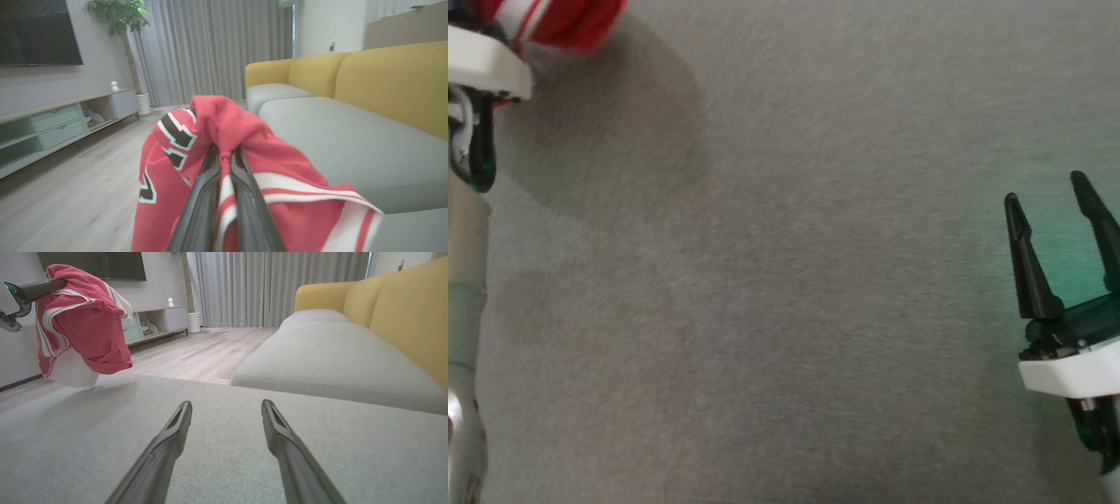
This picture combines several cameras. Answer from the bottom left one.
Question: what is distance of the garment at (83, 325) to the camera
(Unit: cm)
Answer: Roughly 30.0 cm from the viewpoint.

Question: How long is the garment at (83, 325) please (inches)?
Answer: It measures roughly 9.0 in.

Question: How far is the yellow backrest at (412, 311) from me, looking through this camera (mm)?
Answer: Estimated at 638 mm.

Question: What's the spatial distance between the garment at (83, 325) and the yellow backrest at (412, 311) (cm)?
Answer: The distance is about 106.8 cm.

